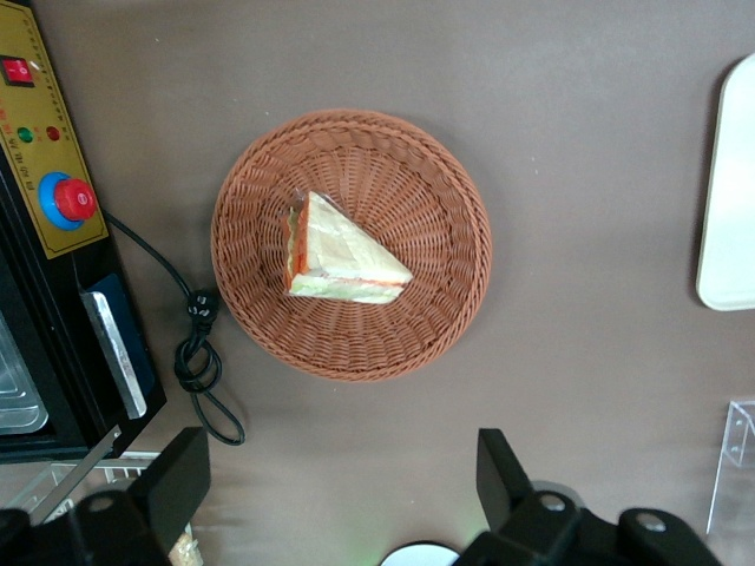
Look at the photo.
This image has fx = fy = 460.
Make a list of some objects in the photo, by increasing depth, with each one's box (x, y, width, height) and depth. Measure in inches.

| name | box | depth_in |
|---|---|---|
| wrapped sandwich | [285, 192, 128, 112] | 16.7 |
| black toaster oven | [0, 0, 165, 462] | 17.7 |
| clear plastic container | [0, 312, 48, 123] | 18.9 |
| brown wicker basket | [212, 110, 280, 271] | 19.1 |
| white tray | [697, 55, 58, 256] | 20.0 |

